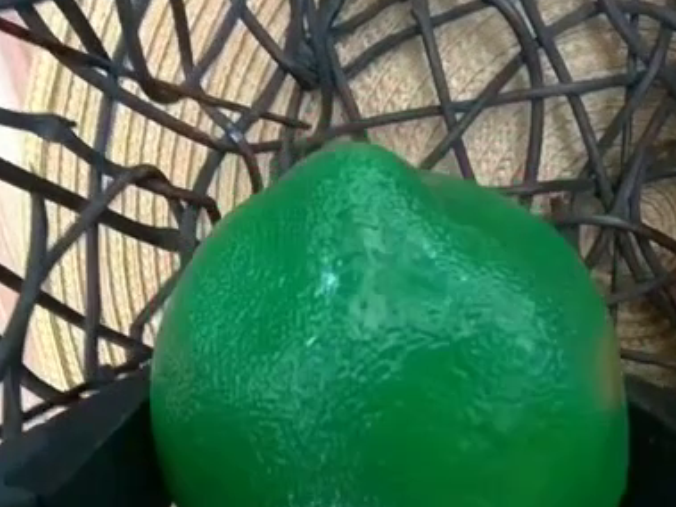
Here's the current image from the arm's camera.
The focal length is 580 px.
the green fruit height off gripper centerline, wrist view:
Up: 2.2 cm.
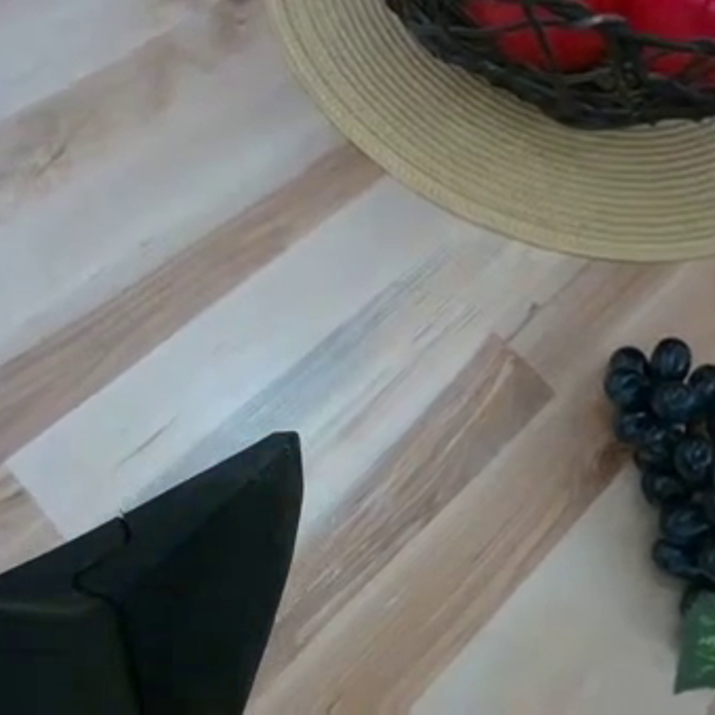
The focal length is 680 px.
the grapes seen at (682,463) height off gripper centerline, wrist view:
Down: 8.3 cm.
